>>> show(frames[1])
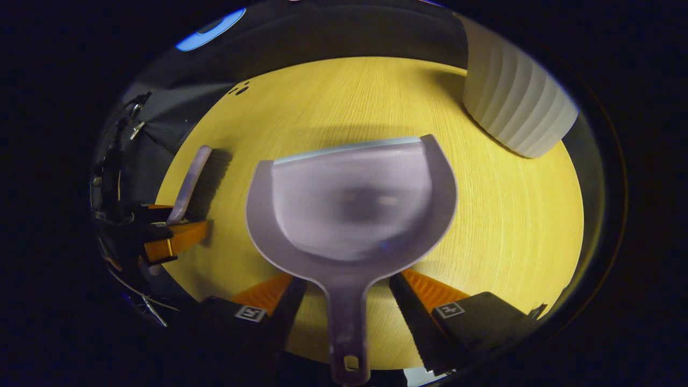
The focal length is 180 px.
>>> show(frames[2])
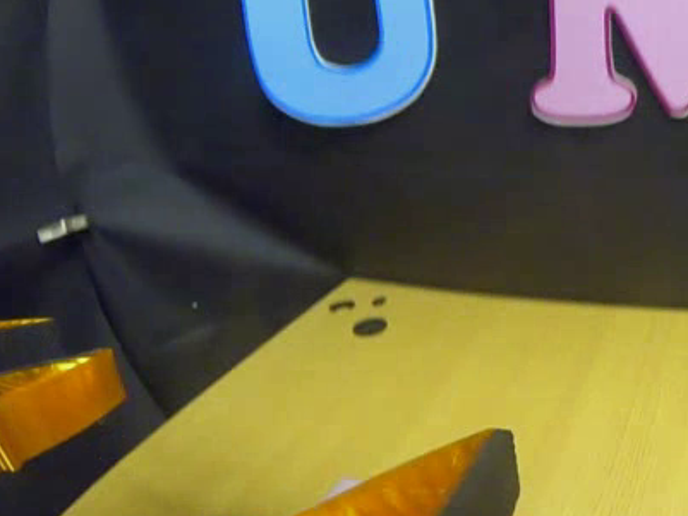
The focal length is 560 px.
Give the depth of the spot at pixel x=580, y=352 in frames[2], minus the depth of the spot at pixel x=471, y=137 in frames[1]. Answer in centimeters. 39.7 centimetres
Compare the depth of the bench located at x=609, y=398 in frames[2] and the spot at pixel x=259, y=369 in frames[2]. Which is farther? The spot at pixel x=259, y=369 in frames[2]
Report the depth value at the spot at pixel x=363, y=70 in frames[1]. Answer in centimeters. 24.4 centimetres
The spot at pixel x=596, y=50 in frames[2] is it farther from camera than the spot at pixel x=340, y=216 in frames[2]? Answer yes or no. No
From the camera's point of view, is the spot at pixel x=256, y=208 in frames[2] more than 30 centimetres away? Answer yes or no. Yes
